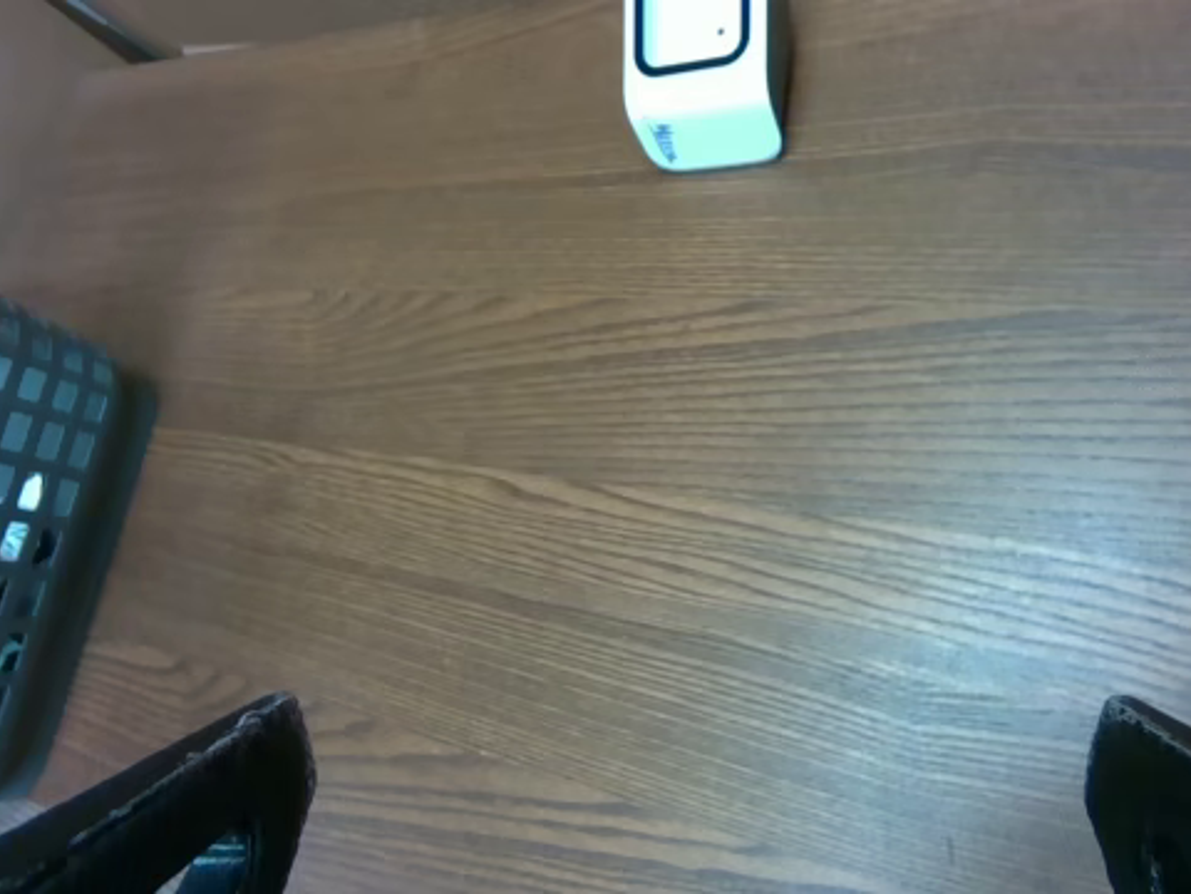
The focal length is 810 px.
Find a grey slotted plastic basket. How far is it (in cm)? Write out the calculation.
Position in the image: (33, 413)
Endpoints: (31, 316), (31, 778)
Apparent size = 778 − 316 = 462 px
Real size ≈ 33.2 cm
Distance = focal length × real size / apparent size = 810 × 33.2 / 462 = 58.2 cm
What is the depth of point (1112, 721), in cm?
9.0
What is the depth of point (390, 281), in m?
0.595
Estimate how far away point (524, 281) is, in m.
0.547
